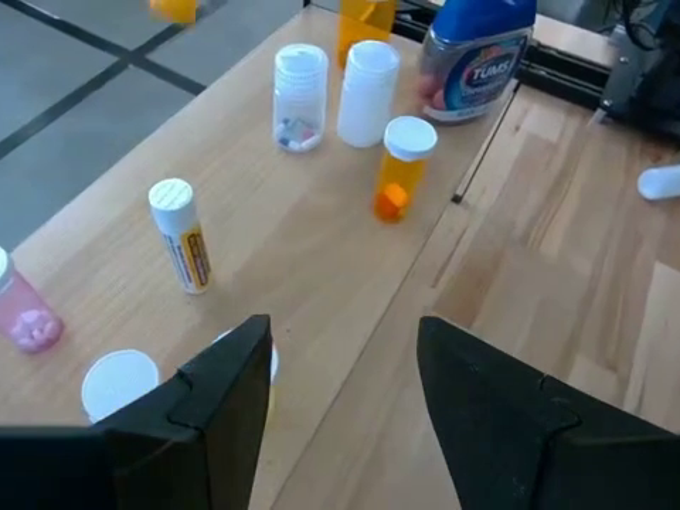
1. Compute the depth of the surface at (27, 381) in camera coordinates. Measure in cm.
Approximately 20.7 centimeters.
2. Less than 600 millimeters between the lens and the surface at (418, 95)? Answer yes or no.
yes
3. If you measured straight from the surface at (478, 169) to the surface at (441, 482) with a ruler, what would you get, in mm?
Somewhere around 335 millimeters.
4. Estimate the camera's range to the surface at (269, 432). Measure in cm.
Looks like 20.7 centimeters.
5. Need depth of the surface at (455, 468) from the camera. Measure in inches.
Close to 3.5 inches.
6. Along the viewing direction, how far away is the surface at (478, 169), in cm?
53.0 centimeters from the camera.
